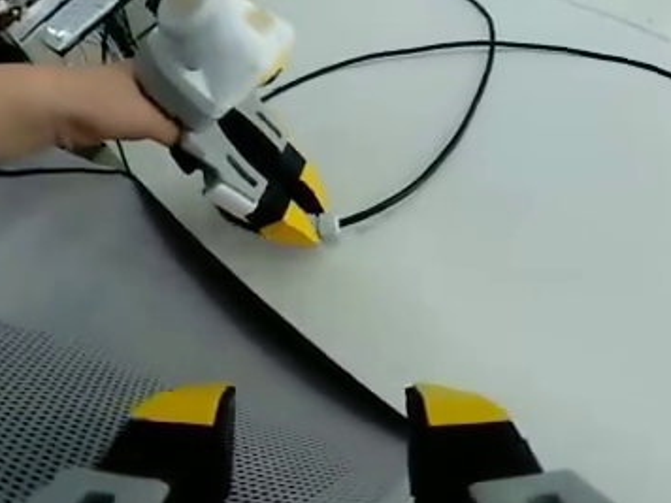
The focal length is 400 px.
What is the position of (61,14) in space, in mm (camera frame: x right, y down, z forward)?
(-571, -480, 572)

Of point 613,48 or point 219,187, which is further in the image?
point 613,48

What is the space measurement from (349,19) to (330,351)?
461 mm

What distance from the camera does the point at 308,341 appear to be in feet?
0.94

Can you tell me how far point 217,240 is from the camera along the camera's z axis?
347 millimetres

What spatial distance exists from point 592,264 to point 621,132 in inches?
6.13

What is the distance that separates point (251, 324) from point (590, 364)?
251 millimetres

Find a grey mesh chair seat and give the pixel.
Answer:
[100,360]

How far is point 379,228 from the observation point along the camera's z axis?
31.4cm

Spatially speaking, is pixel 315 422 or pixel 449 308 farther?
pixel 449 308

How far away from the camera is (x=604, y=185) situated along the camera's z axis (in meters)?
0.28

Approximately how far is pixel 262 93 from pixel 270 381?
34.1cm

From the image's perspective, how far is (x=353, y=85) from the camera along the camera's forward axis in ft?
1.36

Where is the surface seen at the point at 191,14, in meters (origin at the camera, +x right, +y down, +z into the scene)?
(-0.068, -0.111, 0.156)

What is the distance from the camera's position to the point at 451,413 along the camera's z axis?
9.2cm

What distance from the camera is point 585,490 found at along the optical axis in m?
0.06

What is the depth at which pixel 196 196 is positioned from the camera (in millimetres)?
383

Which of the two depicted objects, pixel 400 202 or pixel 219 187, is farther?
pixel 400 202
